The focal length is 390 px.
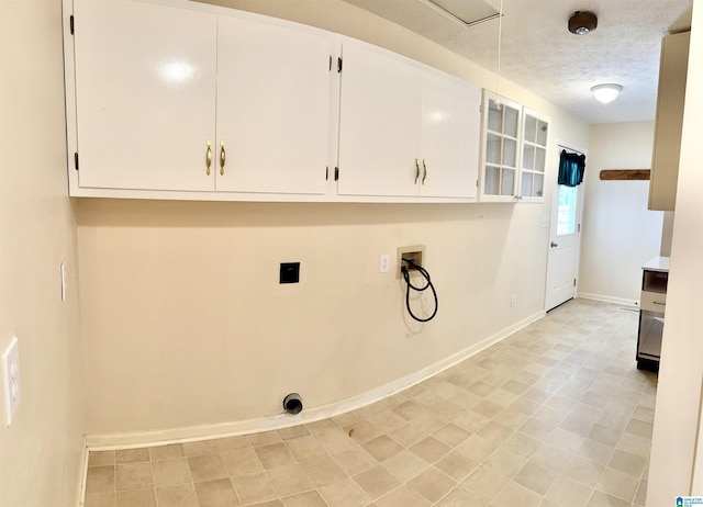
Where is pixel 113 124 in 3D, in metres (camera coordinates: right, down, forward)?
(-0.95, -0.52, 1.58)

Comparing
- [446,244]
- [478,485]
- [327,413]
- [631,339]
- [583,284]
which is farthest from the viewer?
[583,284]

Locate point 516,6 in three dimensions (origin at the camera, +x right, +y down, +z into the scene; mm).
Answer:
(994, -1489, 2367)

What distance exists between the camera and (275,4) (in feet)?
6.85

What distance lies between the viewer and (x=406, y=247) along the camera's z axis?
2904 millimetres

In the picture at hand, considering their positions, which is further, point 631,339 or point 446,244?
point 631,339

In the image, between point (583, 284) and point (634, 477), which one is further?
point (583, 284)

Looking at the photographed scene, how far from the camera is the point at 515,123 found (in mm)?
3539

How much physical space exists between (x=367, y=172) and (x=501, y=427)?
181 cm

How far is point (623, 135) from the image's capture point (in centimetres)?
556

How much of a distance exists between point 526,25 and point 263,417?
303 centimetres

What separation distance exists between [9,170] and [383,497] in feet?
6.25

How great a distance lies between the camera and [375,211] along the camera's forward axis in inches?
105

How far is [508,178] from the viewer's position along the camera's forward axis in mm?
3482

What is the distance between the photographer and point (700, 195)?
1.31 metres

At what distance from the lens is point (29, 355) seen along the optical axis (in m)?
0.90

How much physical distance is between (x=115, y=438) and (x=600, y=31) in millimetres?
3861

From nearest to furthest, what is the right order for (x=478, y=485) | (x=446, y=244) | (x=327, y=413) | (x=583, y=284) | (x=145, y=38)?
(x=145, y=38)
(x=478, y=485)
(x=327, y=413)
(x=446, y=244)
(x=583, y=284)

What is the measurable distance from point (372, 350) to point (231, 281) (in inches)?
44.9

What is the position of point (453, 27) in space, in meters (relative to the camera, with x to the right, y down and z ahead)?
(0.69, -1.54, 2.68)

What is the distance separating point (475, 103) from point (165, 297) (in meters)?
2.46

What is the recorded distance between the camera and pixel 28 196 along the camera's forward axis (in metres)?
0.93
